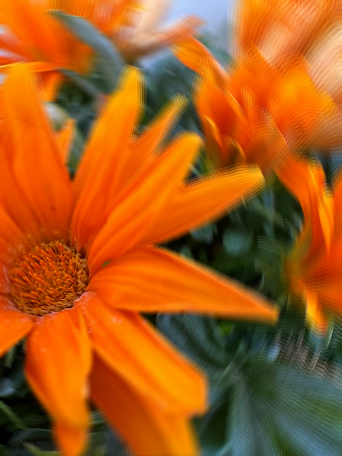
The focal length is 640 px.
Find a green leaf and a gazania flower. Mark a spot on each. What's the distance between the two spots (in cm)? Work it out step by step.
Green leaf: at (96, 42), depth ≈ 15.2 cm
Gazania flower: at (258, 108), depth ≈ 14.0 cm
Difference in the image plane ≈ 4.1 cm
Depth difference = 15.2 - 14.0 = 1.2 cm
Distance = √(difference in the image plane² + depth difference²) = √(4.1² + 1.2²) = 4.3 cm
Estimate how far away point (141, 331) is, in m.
0.11
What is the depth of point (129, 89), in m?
0.12
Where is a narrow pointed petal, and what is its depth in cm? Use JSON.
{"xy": [175, 288], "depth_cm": 11.3}
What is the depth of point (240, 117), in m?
0.14
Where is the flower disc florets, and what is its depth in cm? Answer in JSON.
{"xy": [48, 279], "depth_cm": 13.6}
